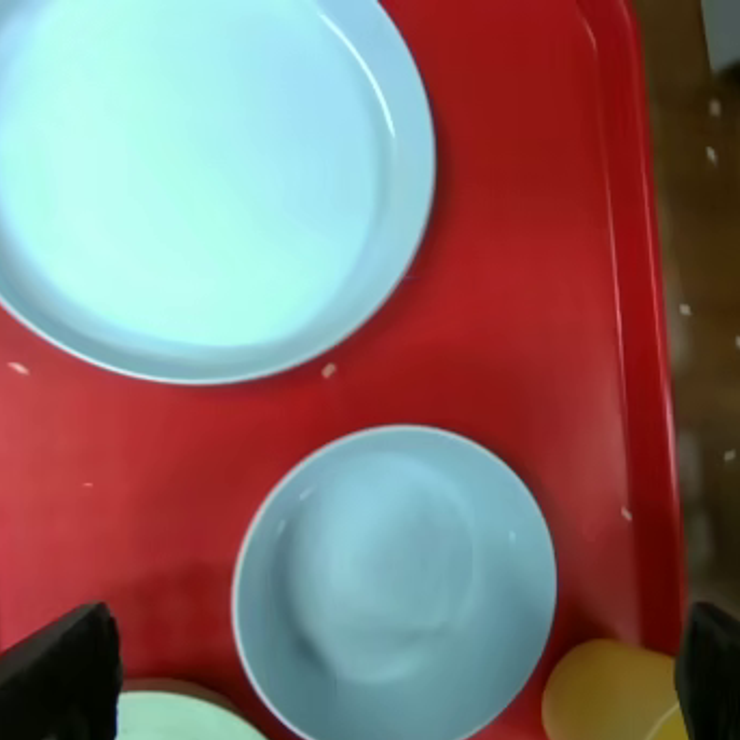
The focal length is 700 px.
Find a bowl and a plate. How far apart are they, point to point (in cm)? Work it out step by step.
Bowl: pixel (395, 564), depth ≈ 29.4 cm
Plate: pixel (180, 158), depth ≈ 27.6 cm
Offset across the image ≈ 18.5 cm
Depth offset = 29.4 - 27.6 = 1.8 cm
Total distance = √(offset across the image² + depth offset²) = √(18.5² + 1.8²) = 18.6 cm
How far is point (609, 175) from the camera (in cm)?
32.5
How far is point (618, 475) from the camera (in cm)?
32.4
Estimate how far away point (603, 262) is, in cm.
32.5
